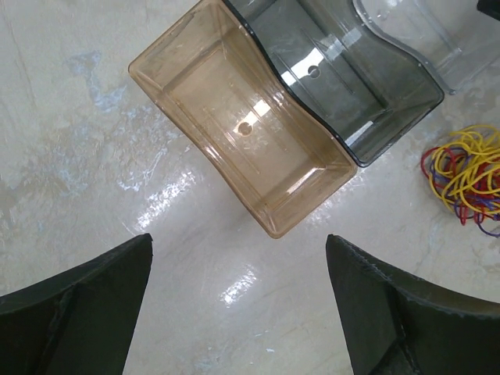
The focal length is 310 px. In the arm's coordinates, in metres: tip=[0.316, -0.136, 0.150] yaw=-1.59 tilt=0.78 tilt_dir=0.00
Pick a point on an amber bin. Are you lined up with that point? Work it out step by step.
Amber bin: pixel (205, 73)
Where the gripper would land if lowered vertically: (245, 208)
Offset right in the picture ≈ -0.036 m
Offset up in the picture ≈ 0.120 m
Picture right, in the arm's axes = (cos(yaw), sin(yaw)) = (cos(-1.59), sin(-1.59)) = (-0.019, -1.000)
Picture up, in the arm's axes = (-sin(yaw), cos(yaw)) = (1.000, -0.019)
Move = offset right * picture right + offset up * picture up = -0.036 * (-0.019, -1.000) + 0.120 * (1.000, -0.019) = (0.121, 0.034) m
New position = tip + move = (0.316, -0.136) + (0.121, 0.034) = (0.437, -0.102) m
Length of the move = sqrt(0.121^2 + 0.034^2) = 0.126 m
Lined up (within 0.02 m)? 0.126 >= 0.02, so no
